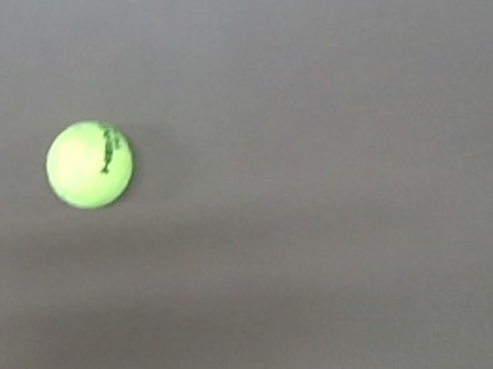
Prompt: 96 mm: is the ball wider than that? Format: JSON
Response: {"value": false}

